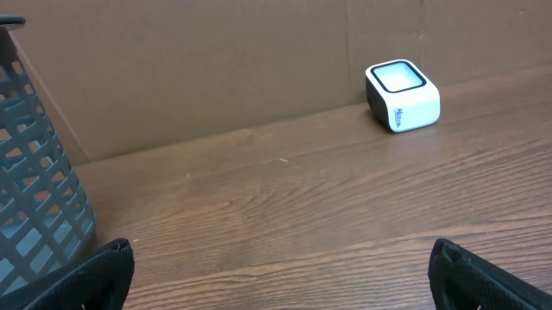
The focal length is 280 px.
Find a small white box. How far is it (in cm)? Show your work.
Location: (401, 91)
Edge pixels: (368, 103), (435, 87)
Span in pixels = √((435 − 368)² + (103 − 87)²) = 69 px
Real span ≈ 11.5 cm
Distance from the camera = focal length × real span ÷ span in pixels = 280 × 11.5 ÷ 69 = 46.7 cm
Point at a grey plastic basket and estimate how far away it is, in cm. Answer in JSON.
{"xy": [47, 213], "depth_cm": 30.5}
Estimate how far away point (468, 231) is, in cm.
28.3
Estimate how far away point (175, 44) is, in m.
0.56
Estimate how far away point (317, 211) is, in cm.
35.5
